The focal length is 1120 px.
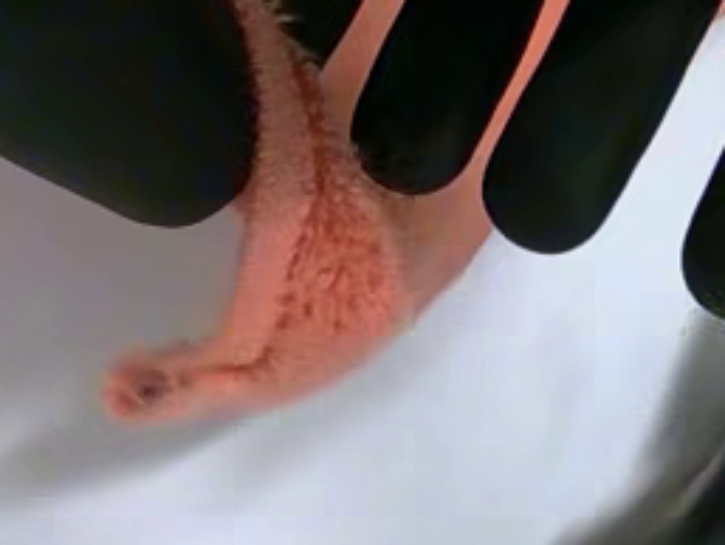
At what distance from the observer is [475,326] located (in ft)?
0.842

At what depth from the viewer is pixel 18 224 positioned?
7.07 inches

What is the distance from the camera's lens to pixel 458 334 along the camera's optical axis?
25.1 centimetres

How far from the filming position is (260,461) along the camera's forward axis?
0.657 feet

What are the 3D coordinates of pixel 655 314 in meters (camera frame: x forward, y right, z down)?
(0.319, 0.085, 0.012)

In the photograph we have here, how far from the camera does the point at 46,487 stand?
175 mm

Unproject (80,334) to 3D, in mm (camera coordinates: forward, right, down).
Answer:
(183, -46, 10)

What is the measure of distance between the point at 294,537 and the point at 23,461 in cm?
5.2

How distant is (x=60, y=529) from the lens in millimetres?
176

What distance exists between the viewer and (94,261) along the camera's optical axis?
18.7cm

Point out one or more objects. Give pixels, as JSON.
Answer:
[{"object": "towel", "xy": [303, 264]}]

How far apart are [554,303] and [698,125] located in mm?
120

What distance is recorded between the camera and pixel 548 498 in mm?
255
